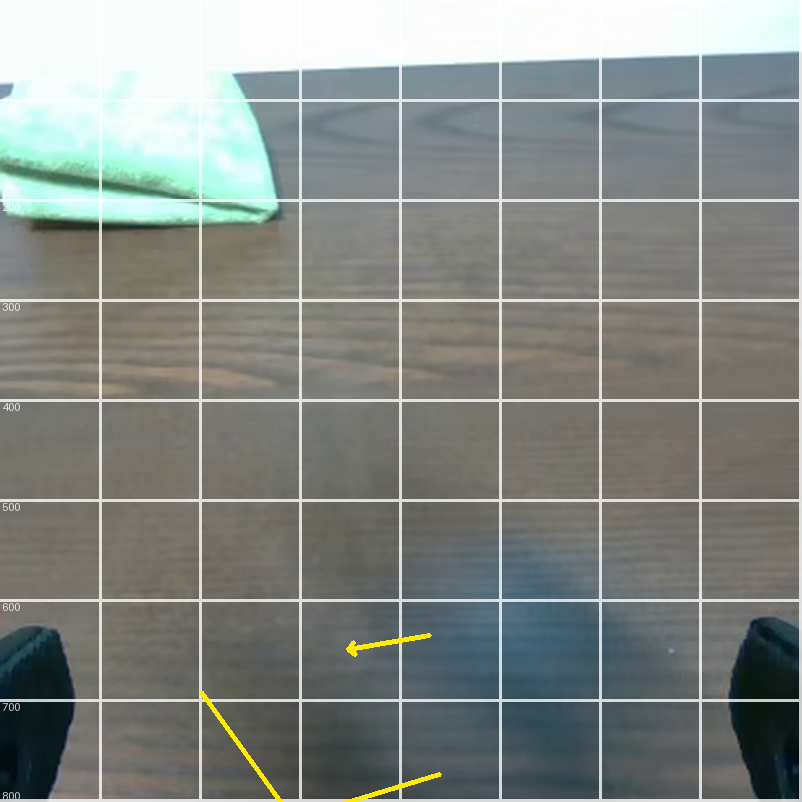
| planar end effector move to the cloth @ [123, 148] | left 13.7 cm and up 2.6 cm |
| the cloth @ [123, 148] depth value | 37.3 cm |
